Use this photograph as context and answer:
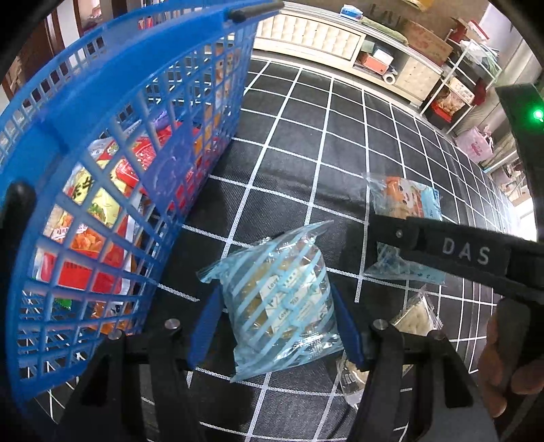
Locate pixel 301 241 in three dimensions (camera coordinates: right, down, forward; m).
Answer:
(0.014, 0.007, 0.117)

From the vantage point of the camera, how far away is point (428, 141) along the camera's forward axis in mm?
238

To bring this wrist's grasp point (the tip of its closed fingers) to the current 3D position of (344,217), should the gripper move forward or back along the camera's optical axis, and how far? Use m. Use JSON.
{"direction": "forward", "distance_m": 0.034}

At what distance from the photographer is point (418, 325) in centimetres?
13.4

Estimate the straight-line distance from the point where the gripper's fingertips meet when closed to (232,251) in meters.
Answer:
0.037

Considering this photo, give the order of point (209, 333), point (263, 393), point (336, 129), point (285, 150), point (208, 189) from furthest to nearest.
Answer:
point (336, 129), point (285, 150), point (208, 189), point (263, 393), point (209, 333)

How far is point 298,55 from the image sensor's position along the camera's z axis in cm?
97.2

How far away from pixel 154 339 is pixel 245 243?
3.64 inches

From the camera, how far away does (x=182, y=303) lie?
12.4 centimetres

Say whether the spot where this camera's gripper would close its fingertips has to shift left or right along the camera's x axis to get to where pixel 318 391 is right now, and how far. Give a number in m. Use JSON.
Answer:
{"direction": "right", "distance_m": 0.031}

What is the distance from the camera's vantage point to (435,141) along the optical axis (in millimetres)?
243

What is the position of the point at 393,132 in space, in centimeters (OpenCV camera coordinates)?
(15.7, -12.7, 22.3)

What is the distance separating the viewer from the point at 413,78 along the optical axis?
867 millimetres

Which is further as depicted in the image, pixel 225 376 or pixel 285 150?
pixel 285 150

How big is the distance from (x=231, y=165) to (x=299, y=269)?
10.5 centimetres

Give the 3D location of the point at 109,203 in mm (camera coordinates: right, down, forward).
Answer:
(-103, -16, 99)

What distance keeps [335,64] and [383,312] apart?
1.417 meters

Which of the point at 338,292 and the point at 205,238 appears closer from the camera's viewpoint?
the point at 338,292

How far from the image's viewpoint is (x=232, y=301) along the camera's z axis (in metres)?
0.109

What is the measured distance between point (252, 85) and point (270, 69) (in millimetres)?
60

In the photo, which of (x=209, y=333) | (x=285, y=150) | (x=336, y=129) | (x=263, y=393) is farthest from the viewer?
(x=336, y=129)

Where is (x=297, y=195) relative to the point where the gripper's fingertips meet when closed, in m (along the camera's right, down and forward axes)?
(0.018, -0.061, 0.034)

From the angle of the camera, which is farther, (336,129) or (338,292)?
(336,129)

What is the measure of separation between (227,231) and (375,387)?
0.422ft

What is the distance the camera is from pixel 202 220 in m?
0.146

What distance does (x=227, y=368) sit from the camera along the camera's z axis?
0.113 metres

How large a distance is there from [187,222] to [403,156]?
0.243 m
